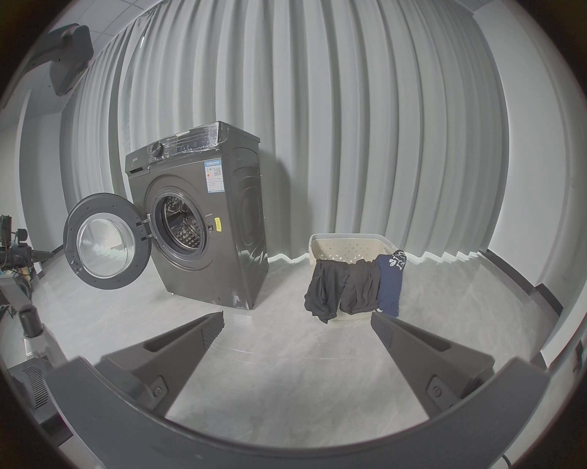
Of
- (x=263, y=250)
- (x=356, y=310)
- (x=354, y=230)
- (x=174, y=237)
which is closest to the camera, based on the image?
(x=356, y=310)

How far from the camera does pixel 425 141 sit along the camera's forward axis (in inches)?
32.23

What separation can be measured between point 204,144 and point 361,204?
3.179 ft

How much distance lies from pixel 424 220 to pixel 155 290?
201.0 centimetres

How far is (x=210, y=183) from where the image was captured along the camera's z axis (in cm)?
50.3

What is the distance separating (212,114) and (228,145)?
2.344ft

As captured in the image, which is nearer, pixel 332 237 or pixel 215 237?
pixel 215 237

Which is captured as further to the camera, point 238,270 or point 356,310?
point 238,270

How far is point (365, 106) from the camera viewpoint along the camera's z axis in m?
0.753

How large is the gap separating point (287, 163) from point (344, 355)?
1.048m

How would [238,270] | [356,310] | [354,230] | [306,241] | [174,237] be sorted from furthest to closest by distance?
[306,241] > [354,230] > [174,237] > [238,270] > [356,310]

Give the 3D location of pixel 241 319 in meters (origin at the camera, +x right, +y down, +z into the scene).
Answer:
(-0.258, 0.426, 0.712)

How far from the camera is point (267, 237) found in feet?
3.739

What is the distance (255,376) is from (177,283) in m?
0.644

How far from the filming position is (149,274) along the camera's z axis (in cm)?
99.2

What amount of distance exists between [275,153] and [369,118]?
0.651 meters

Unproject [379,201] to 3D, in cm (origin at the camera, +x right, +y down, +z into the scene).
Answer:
(57.6, -21.9, 98.3)

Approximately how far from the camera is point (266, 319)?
0.721 meters

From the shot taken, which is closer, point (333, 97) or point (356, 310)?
point (356, 310)

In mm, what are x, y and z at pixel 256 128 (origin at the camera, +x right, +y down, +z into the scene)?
(-226, -646, 845)

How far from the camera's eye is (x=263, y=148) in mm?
911

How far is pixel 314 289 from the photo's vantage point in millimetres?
554

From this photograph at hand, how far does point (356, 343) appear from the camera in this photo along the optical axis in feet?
1.897
